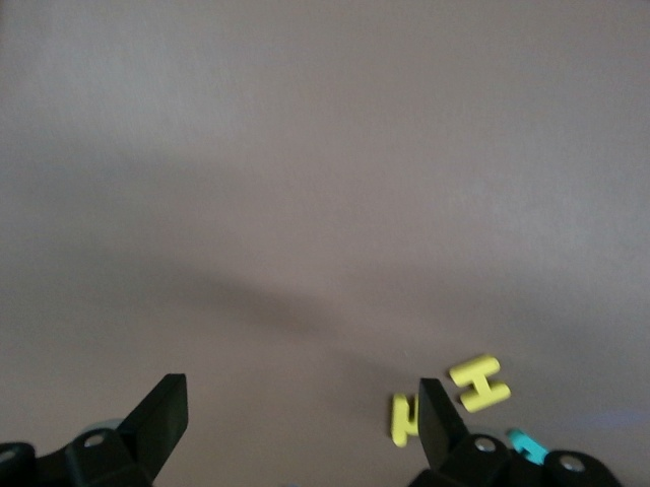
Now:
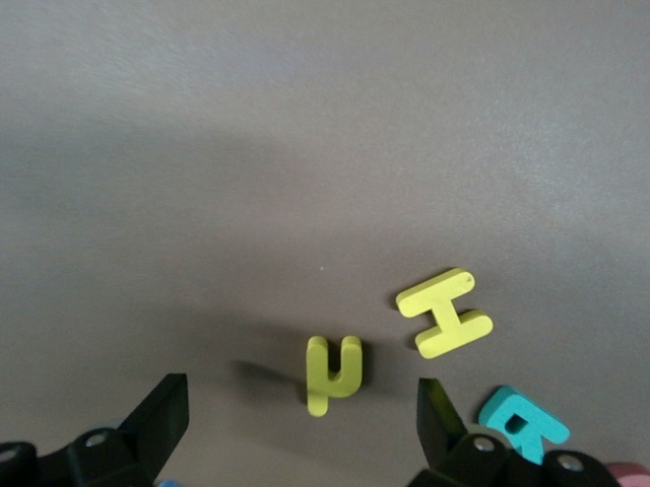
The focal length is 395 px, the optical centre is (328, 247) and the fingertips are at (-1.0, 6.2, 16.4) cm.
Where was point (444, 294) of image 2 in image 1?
[480, 371]
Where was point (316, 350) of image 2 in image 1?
[401, 403]
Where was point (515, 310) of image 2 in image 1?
[525, 383]
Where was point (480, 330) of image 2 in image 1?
[503, 395]
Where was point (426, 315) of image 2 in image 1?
[469, 384]
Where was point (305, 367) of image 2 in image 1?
[392, 413]
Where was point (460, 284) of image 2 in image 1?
[490, 365]
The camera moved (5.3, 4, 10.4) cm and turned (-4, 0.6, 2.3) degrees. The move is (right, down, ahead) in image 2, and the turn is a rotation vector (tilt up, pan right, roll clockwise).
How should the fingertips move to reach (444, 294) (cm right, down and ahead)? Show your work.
Same point in image 1: (480, 371)
Lens distortion: small
Without the rotation = (480, 371) rotated by (4, -0.6, -2.3) degrees = (477, 335)
Parallax in y = 335 - 294 = 41 px
Pixels from centre = 335 - 247 = 88 px
Depth = (focal length * move down - pixels from centre * move ahead) / parallax = (395 * 4 - 88 * 10.4) / 41 = (1580 - 915.2) / 41 = 664.8 / 41 = 16.2 cm
Right of the camera = (x - centre x) * depth / focal length = (444 - 328) * 16.2 / 395 = 4.8 cm
Down from the camera = (y - centre y) * depth / focal length = (294 - 247) * 16.2 / 395 = 1.9 cm
From the fingertips = (right, down, depth) - fingertips = (4.8, 1.9, 16.2) - (-1.0, 6.2, 16.4) = (5.8, -4.3, -0.2) cm
Would the fingertips close on that exact spot? no
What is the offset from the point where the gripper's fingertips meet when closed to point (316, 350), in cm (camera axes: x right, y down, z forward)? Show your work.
Same point in image 1: (401, 403)
Lens distortion: small
Without the rotation = (401, 403) rotated by (4, -0.6, -2.3) degrees = (401, 369)
Parallax in x = 401 - 316 = 85 px
Pixels from centre = 401 - 328 = 73 px
Depth = (focal length * move right - pixels from centre * move ahead) / parallax = (395 * 5.3 - 73 * 10.4) / 85 = (2093.5 - 759.2) / 85 = 1334.3 / 85 = 15.7 cm
Right of the camera = (x - centre x) * depth / focal length = (316 - 328) * 15.7 / 395 = -0.5 cm
Down from the camera = (y - centre y) * depth / focal length = (350 - 247) * 15.7 / 395 = 4.1 cm
From the fingertips = (right, down, depth) - fingertips = (-0.5, 4.1, 15.7) - (-1.0, 6.2, 16.4) = (0.5, -2.1, -0.7) cm
Would the fingertips close on that exact spot? no
